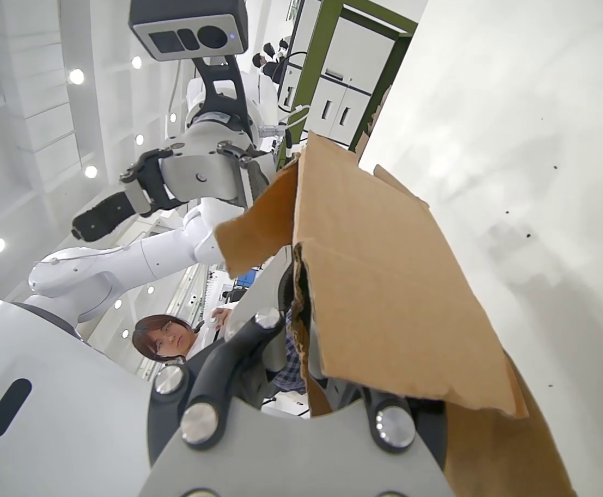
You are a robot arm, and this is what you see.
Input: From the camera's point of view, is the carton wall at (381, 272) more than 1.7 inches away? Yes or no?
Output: Yes.
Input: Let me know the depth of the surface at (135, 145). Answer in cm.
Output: Roughly 485.8 centimeters.
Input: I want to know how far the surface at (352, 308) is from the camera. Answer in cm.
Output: It's 7.7 centimeters away.
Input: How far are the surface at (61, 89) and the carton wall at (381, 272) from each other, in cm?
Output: My estimate is 521.0 centimeters.
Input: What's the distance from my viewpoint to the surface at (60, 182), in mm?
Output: It's 3754 millimeters away.
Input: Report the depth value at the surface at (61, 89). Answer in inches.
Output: 133.1 inches or so.
